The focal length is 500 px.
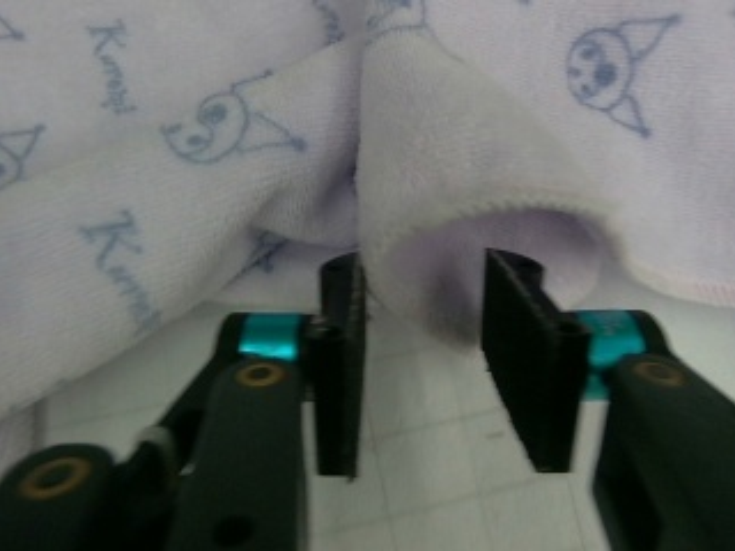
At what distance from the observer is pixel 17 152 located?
0.129 m

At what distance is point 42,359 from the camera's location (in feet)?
0.312

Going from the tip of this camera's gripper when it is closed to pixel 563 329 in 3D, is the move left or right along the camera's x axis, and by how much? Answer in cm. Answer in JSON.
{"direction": "right", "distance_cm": 1.9}

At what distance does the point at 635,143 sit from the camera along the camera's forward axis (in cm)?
12.4

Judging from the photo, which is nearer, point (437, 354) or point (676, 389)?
point (676, 389)

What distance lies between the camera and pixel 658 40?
0.121 m

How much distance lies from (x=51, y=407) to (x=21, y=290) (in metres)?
0.027

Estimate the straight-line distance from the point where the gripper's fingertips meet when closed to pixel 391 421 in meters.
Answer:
0.036

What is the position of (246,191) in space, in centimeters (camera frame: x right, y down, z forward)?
(-3.0, -2.1, 12.4)

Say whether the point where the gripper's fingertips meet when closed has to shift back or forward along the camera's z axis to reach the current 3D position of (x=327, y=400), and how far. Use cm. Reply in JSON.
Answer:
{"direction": "back", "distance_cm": 3.6}

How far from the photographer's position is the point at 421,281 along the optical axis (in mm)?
109

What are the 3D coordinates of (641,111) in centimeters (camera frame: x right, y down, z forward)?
(6.9, -4.1, 12.4)

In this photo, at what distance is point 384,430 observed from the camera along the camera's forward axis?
0.421 feet

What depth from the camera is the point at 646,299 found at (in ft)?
0.423

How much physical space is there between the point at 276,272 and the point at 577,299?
0.074 metres

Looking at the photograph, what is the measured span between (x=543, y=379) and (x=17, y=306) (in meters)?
0.095

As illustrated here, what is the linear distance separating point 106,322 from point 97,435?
3.5cm

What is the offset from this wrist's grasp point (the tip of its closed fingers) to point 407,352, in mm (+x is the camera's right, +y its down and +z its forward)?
(0, 14, 18)

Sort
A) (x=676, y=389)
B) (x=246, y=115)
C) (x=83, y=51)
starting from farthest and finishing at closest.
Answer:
(x=83, y=51) > (x=246, y=115) > (x=676, y=389)

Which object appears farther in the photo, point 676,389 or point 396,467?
point 396,467

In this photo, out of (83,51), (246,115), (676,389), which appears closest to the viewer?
(676,389)

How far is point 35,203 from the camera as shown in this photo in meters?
0.096

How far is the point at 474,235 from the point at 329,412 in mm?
59

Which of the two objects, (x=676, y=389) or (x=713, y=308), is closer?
(x=676, y=389)

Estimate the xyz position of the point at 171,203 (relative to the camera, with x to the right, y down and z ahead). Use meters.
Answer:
(-0.043, -0.016, 0.111)

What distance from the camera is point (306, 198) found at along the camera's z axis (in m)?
0.115

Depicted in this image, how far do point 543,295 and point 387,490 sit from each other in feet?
0.234
